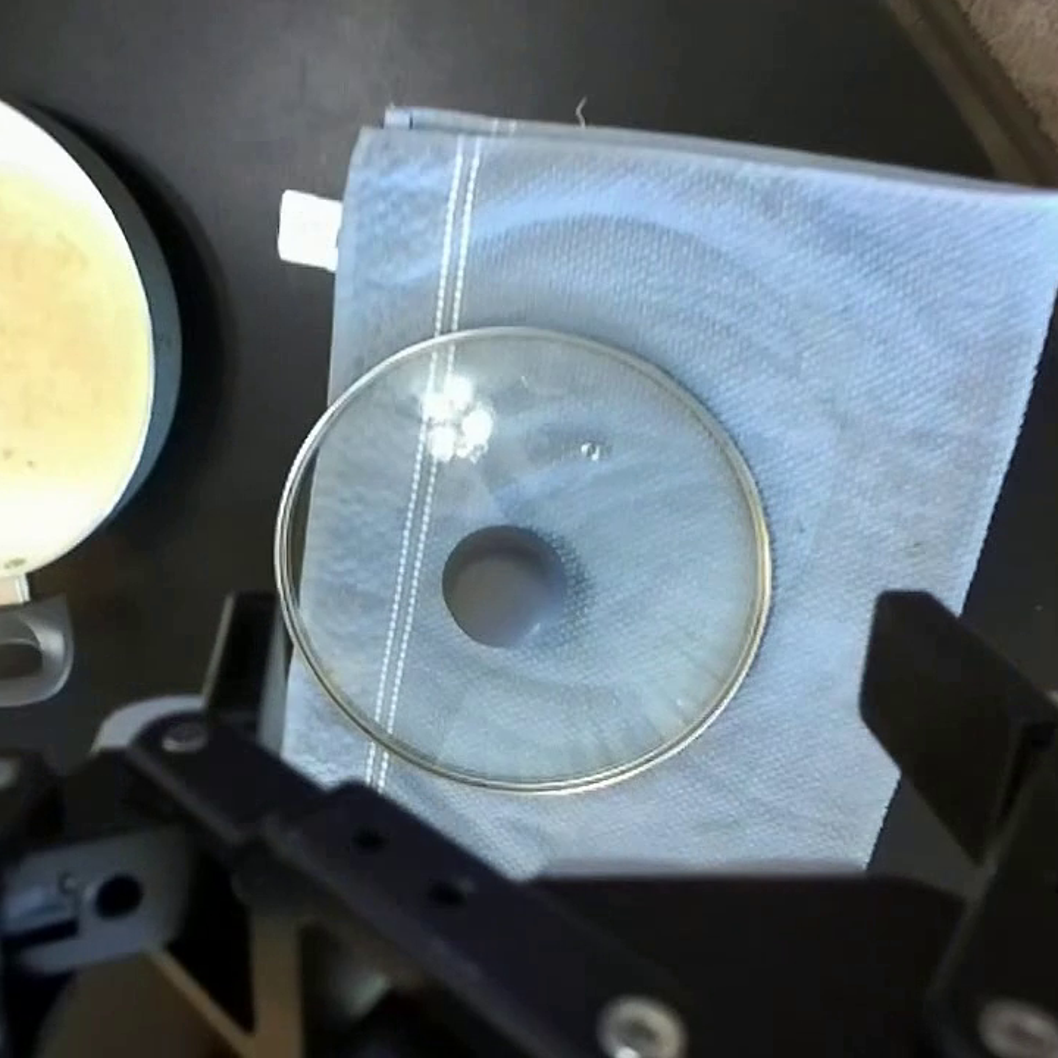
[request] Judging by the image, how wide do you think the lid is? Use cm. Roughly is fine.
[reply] 27
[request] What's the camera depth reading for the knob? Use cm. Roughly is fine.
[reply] 53
